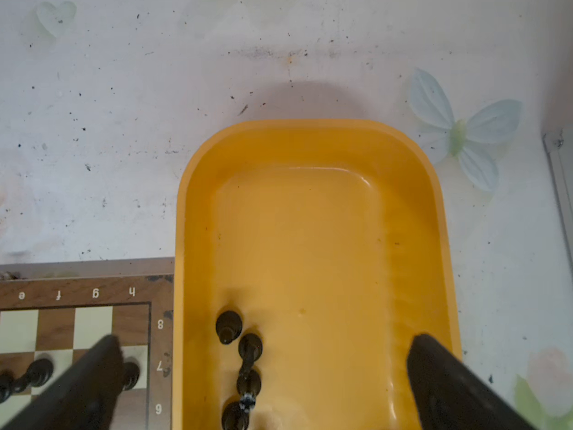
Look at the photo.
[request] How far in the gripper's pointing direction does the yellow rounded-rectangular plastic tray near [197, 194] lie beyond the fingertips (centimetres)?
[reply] Roughly 11.2 centimetres
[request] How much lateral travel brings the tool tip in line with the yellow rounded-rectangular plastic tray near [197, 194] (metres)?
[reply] Left by 0.043 metres
